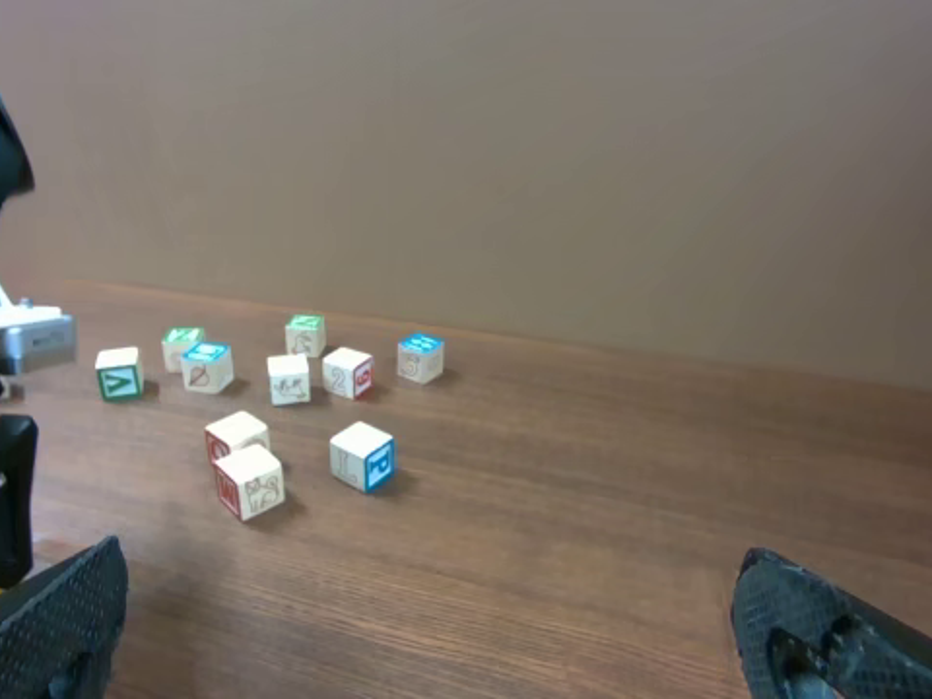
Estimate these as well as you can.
Which of the image's two halves, left or right, should you print if you want the pale cube at (249,468) out of the print?
Answer: Right
If the gripper moved a little to the left in this view, would it get closer to the blue-faced cube at (362,445)?
Answer: Yes
If this image were spun half a turn, would the gripper appear right of the pale cube at (249,468)?
Answer: No
